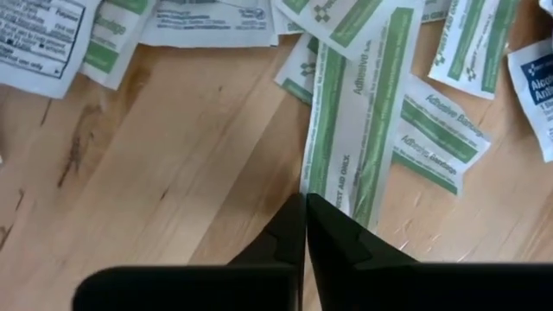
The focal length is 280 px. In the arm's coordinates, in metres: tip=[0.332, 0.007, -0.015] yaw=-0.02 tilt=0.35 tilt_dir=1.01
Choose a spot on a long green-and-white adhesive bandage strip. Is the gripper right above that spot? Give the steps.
Long green-and-white adhesive bandage strip: pixel (359, 130)
Spot straight below the gripper: (306, 201)
Offset right in the image ≈ 0.020 m
Offset up in the image ≈ 0.029 m
Image right, in the arm's axes = (cos(yaw), sin(yaw)) = (cos(-0.02), sin(-0.02)) = (1.000, -0.020)
Image up, in the arm's axes = (-sin(yaw), cos(yaw)) = (0.020, 1.000)
Move = offset right × image right + offset up × image up = 0.020 × (1.000, -0.020) + 0.029 × (0.020, 1.000) = (0.021, 0.029) m
Target = tip + move = (0.332, 0.007) + (0.021, 0.029) = (0.353, 0.036) m
Distance to move = √(0.021² + 0.029²) = 0.036 m
Lined up (within 0.02 m)? 0.036 ≥ 0.02, so no
